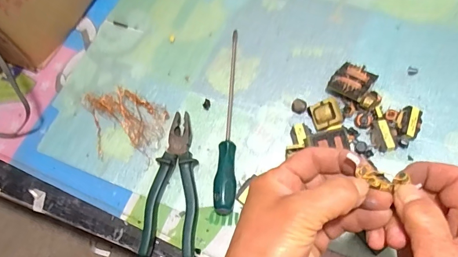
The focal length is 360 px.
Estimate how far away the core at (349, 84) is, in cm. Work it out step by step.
Edges: (331, 75), (368, 90)
True size ≈ 5.5 cm
Apparent size = √((368 - 331)² + (90 - 75)²) = 40 px
Distance from the camera = focal length × true size / apparent size = 360 × 5.5 / 40 = 49.5 cm
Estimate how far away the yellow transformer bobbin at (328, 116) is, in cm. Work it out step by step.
Edges: (312, 121), (340, 109)
True size ≈ 4.2 cm
Apparent size = √((340 - 312)² + (121 - 109)²) = 30 px
Distance from the camera = focal length × true size / apparent size = 360 × 4.2 / 30 = 50.4 cm
